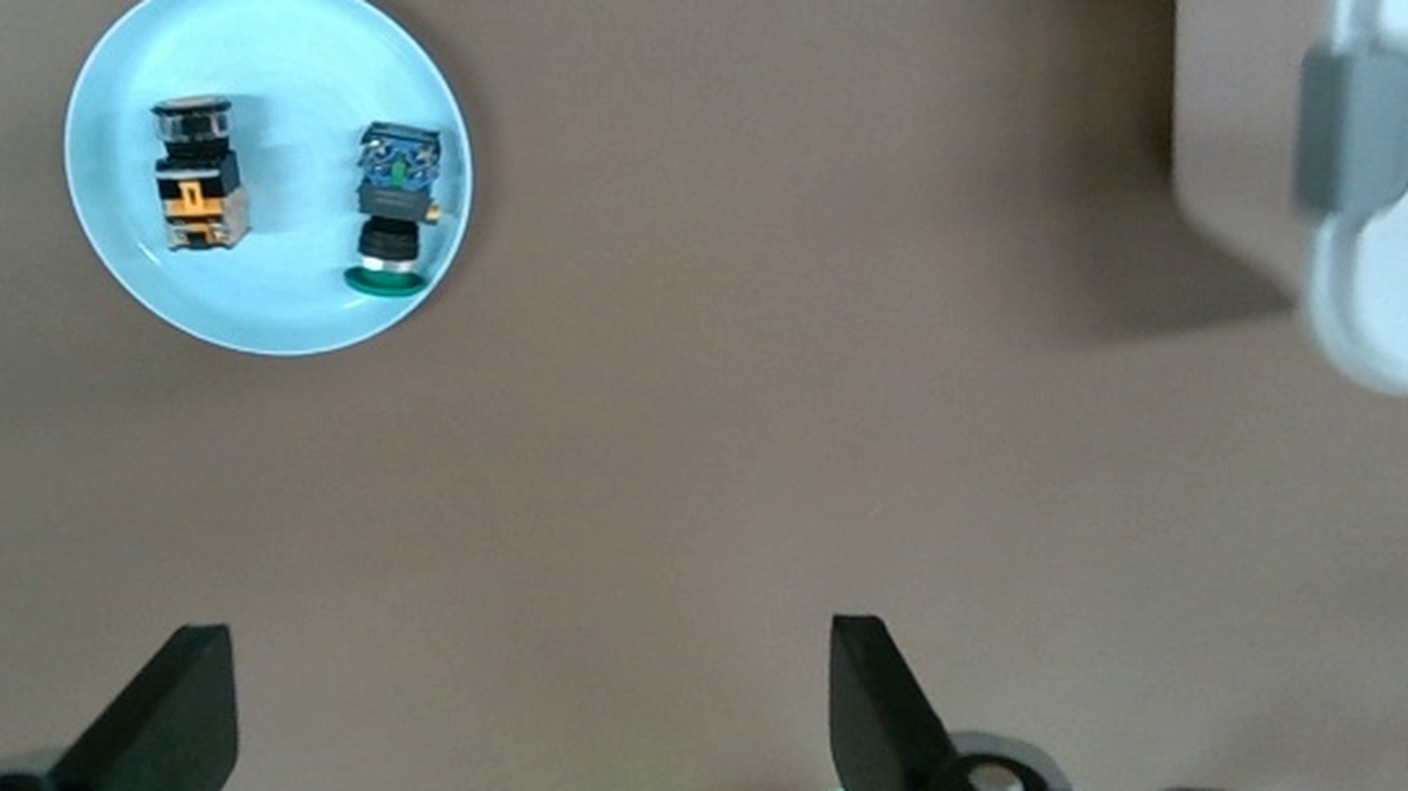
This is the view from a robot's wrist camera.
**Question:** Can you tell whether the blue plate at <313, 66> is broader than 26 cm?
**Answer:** No.

